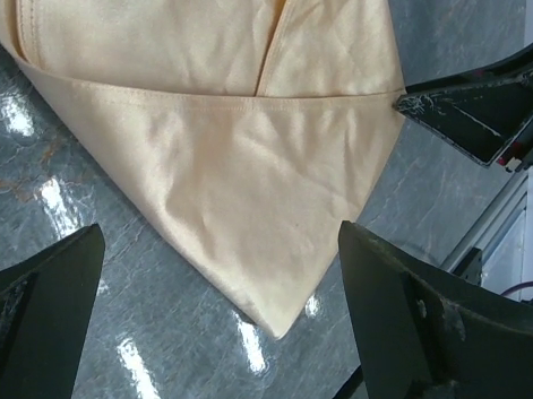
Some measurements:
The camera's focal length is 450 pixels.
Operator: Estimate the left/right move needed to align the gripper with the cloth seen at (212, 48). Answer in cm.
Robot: I'd say 0.5 cm to the left.
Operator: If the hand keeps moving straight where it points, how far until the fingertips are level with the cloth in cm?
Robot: Looks like 12.2 cm.
